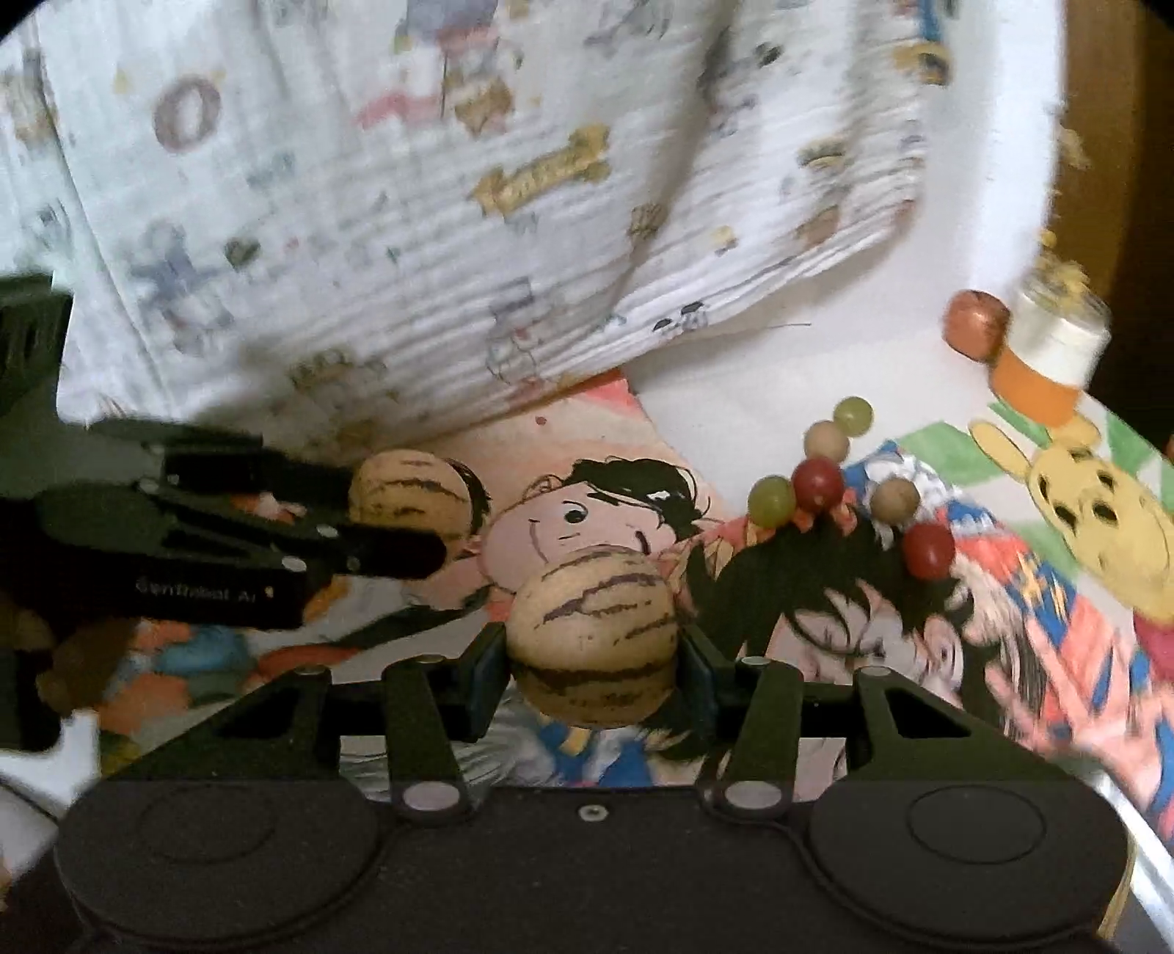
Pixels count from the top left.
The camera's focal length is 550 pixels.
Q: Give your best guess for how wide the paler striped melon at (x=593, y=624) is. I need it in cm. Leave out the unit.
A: 4.0
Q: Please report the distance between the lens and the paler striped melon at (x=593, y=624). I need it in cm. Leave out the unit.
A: 11.9
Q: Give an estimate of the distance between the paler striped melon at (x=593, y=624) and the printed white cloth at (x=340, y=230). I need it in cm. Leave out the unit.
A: 20.6
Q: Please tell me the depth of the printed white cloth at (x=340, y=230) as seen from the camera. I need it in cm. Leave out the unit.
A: 20.5
